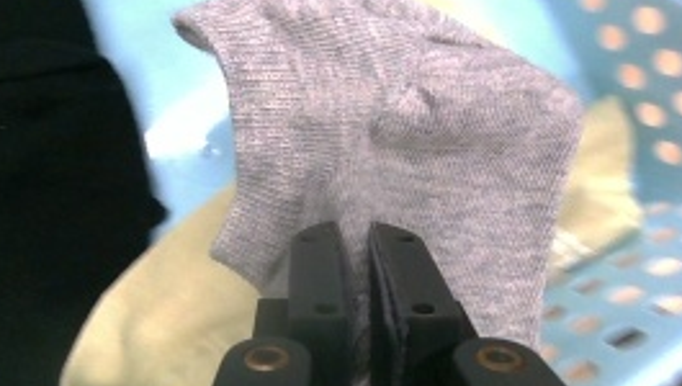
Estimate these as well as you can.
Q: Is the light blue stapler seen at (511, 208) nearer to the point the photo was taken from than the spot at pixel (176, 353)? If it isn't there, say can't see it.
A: can't see it
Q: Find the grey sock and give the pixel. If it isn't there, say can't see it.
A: (397, 145)
